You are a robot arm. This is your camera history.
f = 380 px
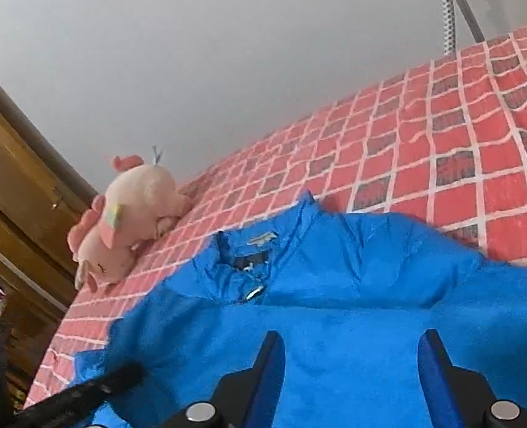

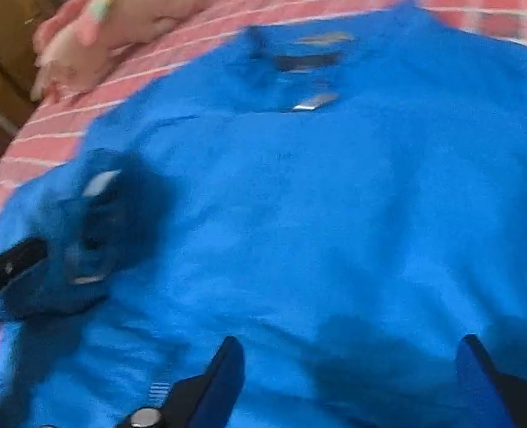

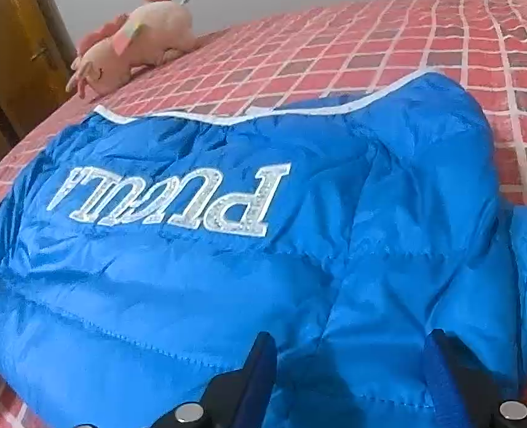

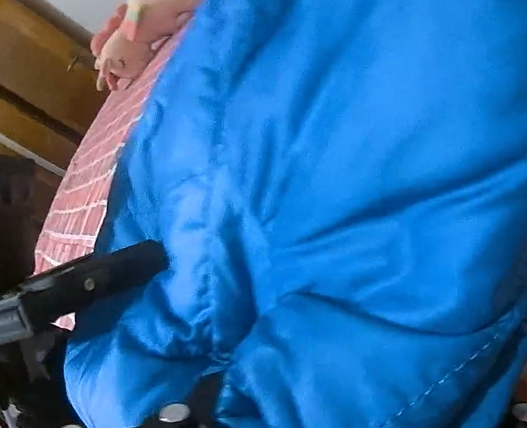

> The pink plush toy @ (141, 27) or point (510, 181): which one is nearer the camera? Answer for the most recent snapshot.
point (510, 181)
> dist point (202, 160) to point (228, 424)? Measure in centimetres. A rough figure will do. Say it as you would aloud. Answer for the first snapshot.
one hundred forty-four centimetres
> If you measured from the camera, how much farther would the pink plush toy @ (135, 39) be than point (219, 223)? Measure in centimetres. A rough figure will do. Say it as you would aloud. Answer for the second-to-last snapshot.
fifty-four centimetres
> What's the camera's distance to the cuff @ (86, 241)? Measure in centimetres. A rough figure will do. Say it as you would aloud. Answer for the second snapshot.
twenty-three centimetres
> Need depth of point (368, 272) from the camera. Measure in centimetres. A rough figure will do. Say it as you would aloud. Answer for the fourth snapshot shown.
eight centimetres
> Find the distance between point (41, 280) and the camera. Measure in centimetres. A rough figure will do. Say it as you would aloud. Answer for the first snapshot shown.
three hundred thirty-two centimetres
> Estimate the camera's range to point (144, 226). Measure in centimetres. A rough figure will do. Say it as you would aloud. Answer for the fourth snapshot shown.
nineteen centimetres
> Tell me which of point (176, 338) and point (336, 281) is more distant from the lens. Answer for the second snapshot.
point (176, 338)
